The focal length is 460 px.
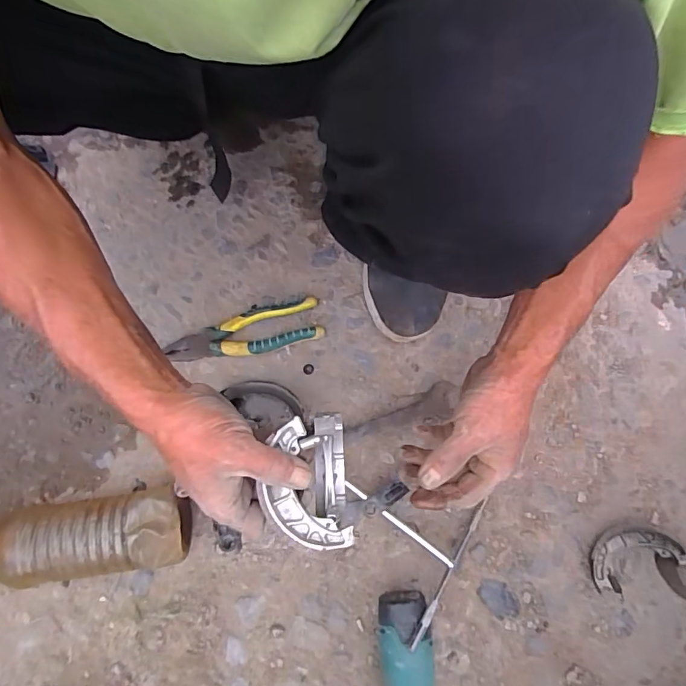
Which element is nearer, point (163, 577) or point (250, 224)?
point (163, 577)

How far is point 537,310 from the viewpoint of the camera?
0.374m

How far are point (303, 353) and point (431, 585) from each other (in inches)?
11.80

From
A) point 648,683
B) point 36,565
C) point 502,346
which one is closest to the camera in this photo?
point 502,346

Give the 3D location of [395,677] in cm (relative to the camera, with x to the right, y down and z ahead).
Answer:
(5.0, 32.1, 44.0)

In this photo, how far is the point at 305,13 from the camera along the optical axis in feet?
0.723

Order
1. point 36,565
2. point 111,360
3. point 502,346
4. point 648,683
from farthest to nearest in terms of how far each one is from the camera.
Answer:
point 648,683
point 36,565
point 502,346
point 111,360

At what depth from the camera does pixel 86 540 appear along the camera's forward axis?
0.435 m

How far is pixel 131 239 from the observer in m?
0.587

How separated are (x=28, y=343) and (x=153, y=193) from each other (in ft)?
0.795

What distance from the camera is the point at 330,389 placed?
21.49 inches

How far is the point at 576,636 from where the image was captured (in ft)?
1.623

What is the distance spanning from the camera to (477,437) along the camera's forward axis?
0.354 metres

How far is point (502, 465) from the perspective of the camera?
0.369 m

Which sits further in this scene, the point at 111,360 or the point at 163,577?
the point at 163,577

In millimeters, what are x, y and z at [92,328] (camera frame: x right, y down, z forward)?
(-174, -10, 317)

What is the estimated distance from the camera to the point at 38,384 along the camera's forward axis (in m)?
0.541

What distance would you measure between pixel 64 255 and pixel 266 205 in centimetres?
32.1

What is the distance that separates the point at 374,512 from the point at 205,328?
0.945 ft

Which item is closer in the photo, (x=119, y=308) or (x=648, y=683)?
(x=119, y=308)

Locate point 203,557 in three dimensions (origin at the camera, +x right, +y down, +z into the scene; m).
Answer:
(-0.154, 0.237, 0.508)

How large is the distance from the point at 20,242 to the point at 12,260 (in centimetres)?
1.4

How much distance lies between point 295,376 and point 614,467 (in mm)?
392
